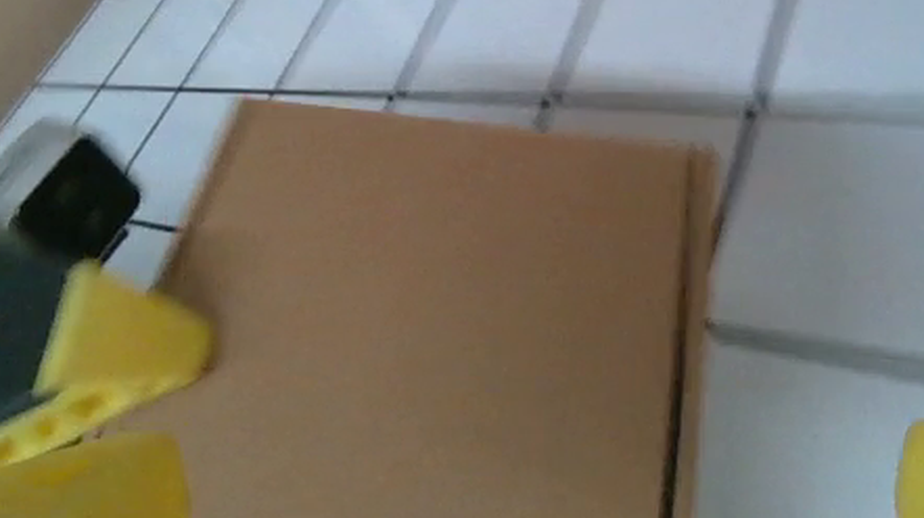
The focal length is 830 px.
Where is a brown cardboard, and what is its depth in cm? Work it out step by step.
Position in the image: (437, 429)
Opposite edges: (203, 379), (697, 418)
Size in pixels = √((697 - 203)² + (418 - 379)²) = 496 px
Actual size ≈ 13.0 cm
Depth = focal length × actual size / size in pixels = 830 × 13.0 / 496 = 21.8 cm
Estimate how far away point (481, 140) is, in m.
0.256
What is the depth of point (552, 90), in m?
0.399
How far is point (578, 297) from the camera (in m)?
0.222
